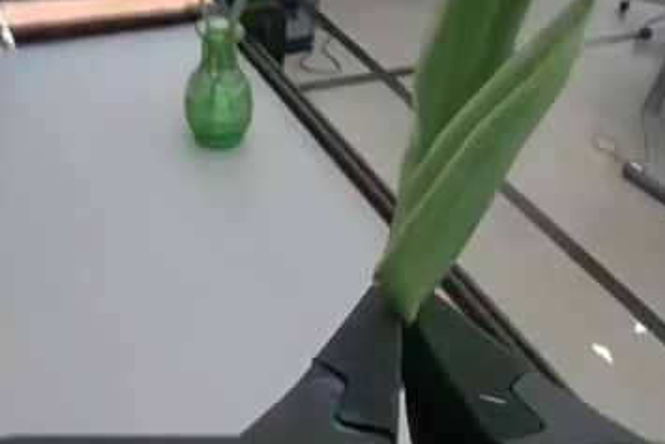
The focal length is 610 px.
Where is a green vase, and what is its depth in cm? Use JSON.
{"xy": [218, 87], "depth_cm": 63.2}
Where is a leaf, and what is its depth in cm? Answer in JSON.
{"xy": [459, 175], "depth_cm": 9.8}
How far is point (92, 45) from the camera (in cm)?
78.5
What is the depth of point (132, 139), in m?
0.661
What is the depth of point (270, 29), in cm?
88.4
